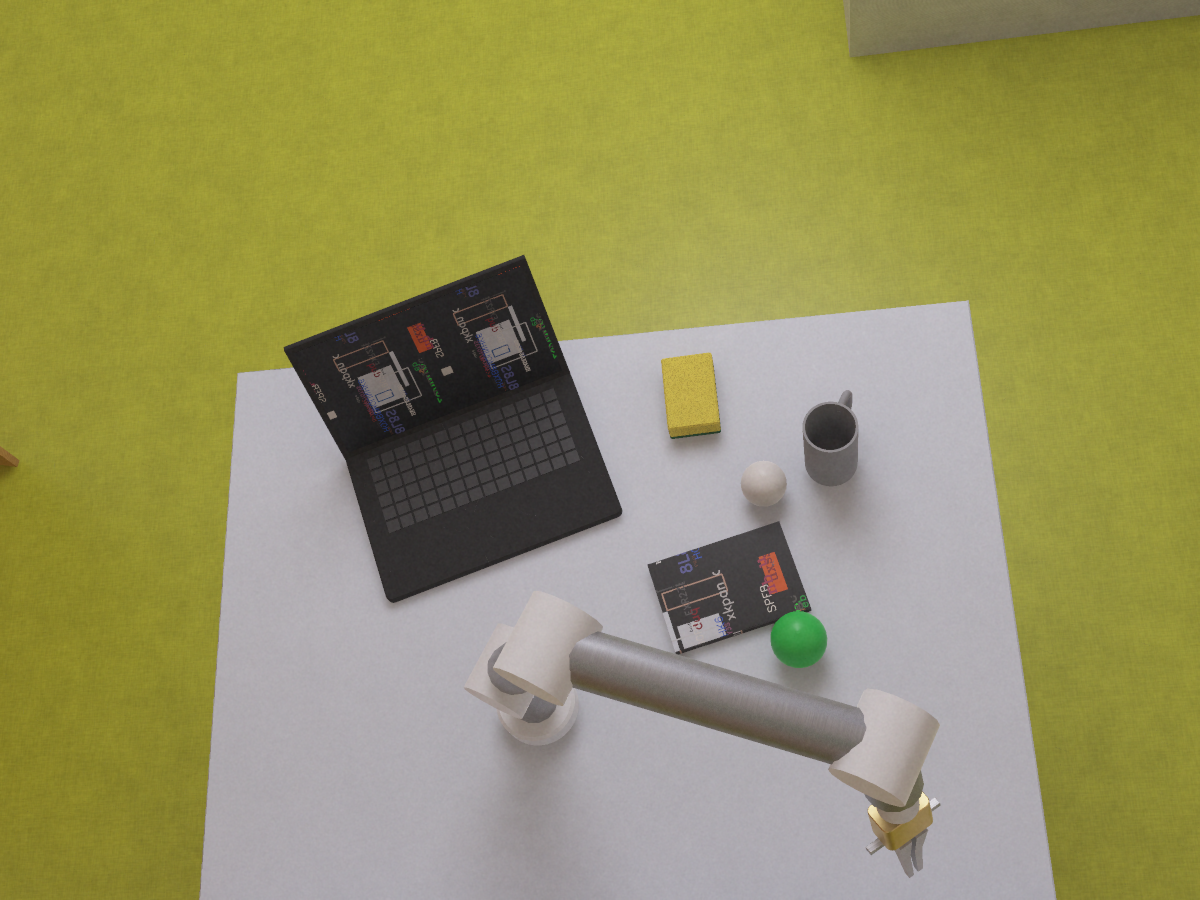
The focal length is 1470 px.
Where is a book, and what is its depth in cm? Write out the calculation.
Position in the image: (728, 587)
Opposite edges: (662, 609), (795, 565)
Size in the image = √((795 − 662)² + (609 − 565)²) = 140 px
Actual size ≈ 17.1 cm
Depth = focal length × actual size ÷ size in the image = 1470 × 17.1 ÷ 140 = 179.6 cm
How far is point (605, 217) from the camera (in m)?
2.818
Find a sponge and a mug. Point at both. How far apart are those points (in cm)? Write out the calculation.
Sponge: at (690, 395), depth ≈ 187.3 cm
Mug: at (831, 435), depth ≈ 184.2 cm
Difference across the image ≈ 18.3 cm
Depth difference = 187.3 − 184.2 = 3.1 cm
Distance = √(difference across the image² + depth difference²) = √(18.3² + 3.1²) = 18.6 cm
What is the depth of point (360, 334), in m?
1.818
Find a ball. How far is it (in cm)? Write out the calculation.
Position in the image: (798, 639)
Opposite edges: (770, 639), (826, 639)
Size in the image = 826 − 770 = 56 px
Actual size ≈ 6.5 cm
Depth = focal length × actual size ÷ size in the image = 1470 × 6.5 ÷ 56 = 170.6 cm
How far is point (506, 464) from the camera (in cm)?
189.7
